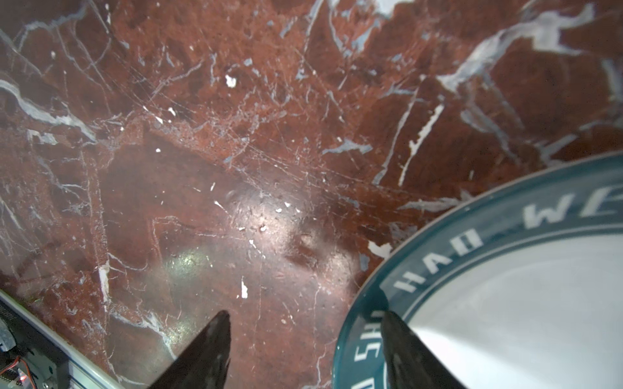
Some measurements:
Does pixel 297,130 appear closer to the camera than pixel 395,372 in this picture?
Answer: Nope.
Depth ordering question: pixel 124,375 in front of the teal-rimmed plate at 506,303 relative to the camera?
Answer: Nope.
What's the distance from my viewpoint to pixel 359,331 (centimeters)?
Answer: 9.2 centimeters.
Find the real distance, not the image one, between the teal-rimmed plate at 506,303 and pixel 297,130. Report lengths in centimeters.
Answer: 11.0 centimeters.
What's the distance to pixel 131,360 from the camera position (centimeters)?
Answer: 20.4 centimeters.
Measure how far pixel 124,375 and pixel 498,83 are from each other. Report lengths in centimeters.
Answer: 34.5 centimeters.
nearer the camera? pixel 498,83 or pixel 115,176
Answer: Pixel 498,83.
